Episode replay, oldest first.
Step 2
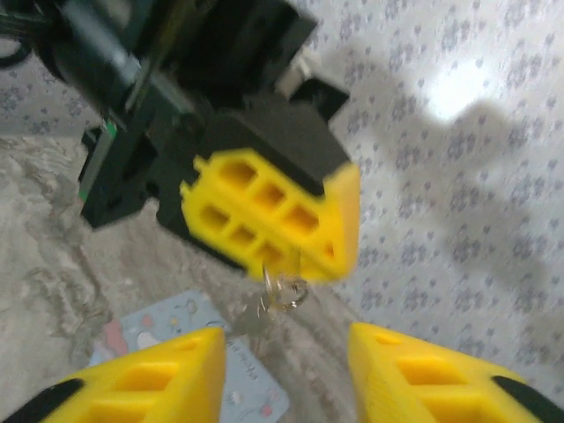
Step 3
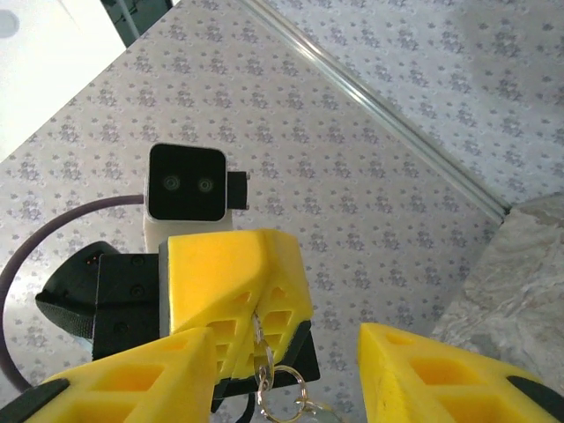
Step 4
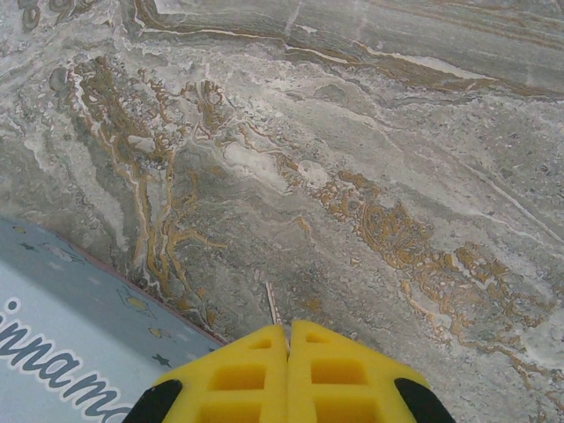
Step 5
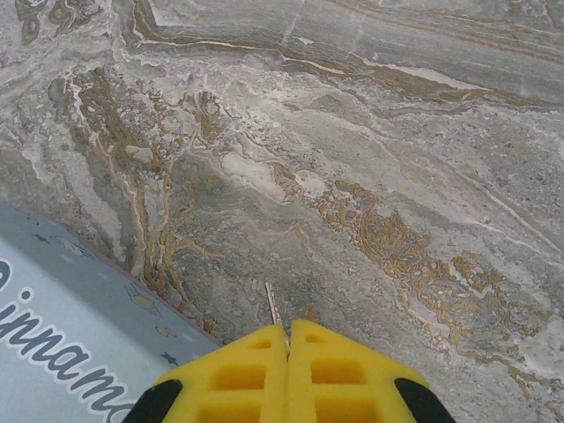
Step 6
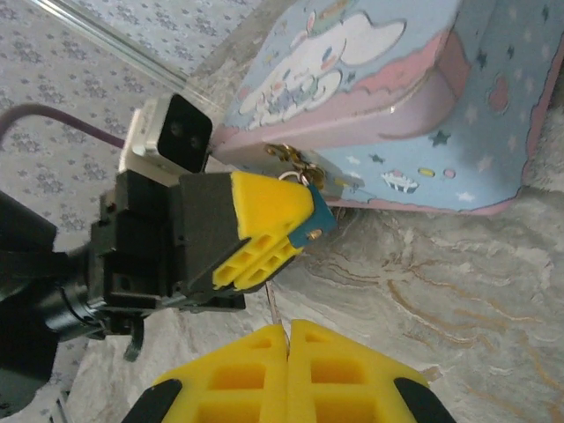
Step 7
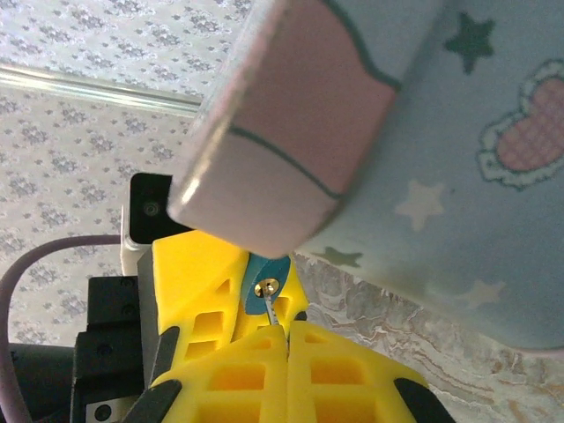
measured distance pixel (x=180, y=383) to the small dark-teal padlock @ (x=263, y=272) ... 1.8 inches
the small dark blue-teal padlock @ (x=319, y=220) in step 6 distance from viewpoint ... 6.5 inches
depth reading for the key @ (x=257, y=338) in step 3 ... 4.6 inches
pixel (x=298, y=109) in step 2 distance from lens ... 5.0 inches
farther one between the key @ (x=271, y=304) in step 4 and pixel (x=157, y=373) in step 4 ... the key @ (x=271, y=304) in step 4
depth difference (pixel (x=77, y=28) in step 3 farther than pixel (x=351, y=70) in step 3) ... 55.4 inches
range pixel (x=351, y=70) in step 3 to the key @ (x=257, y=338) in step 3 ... 32.9 inches
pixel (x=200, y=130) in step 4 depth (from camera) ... 7.3 inches
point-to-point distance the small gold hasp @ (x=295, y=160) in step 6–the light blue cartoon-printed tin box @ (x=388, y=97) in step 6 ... 2.8 inches
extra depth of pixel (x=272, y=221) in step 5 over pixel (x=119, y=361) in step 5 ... 3.2 inches
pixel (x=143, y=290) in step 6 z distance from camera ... 6.6 inches
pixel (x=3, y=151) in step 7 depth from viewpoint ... 27.6 inches
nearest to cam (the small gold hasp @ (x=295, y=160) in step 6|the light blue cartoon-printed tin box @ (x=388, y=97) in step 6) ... the light blue cartoon-printed tin box
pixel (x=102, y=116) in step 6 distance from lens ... 29.8 inches
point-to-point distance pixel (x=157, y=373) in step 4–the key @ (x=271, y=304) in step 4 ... 3.0 inches
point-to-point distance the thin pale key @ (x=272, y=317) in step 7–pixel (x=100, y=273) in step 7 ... 27.7 inches
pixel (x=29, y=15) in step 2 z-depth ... 4.4 inches
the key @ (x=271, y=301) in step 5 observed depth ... 6.4 inches
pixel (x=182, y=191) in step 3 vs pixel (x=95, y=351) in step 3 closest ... pixel (x=95, y=351) in step 3
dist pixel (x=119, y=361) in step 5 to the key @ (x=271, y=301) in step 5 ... 3.1 inches
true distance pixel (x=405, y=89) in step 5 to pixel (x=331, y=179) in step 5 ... 2.7 inches
